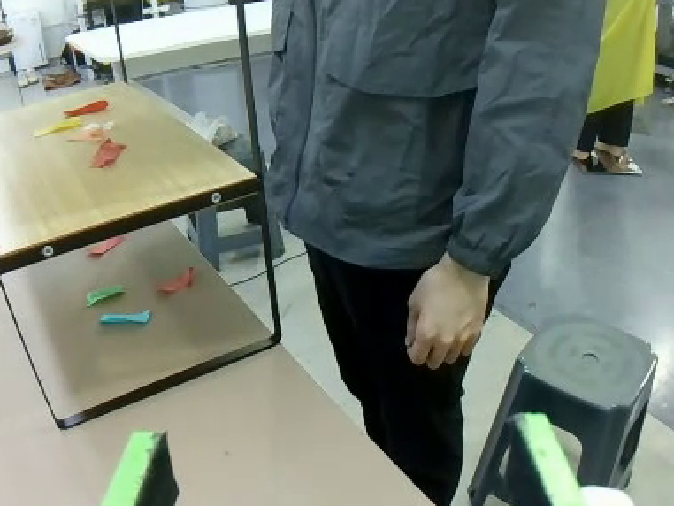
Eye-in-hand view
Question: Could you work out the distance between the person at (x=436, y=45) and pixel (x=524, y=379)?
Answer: Estimated: 77.7cm.

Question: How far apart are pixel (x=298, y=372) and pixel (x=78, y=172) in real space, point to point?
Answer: ~25.2cm

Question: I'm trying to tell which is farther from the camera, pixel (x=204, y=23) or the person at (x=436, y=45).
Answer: Pixel (x=204, y=23) is further.

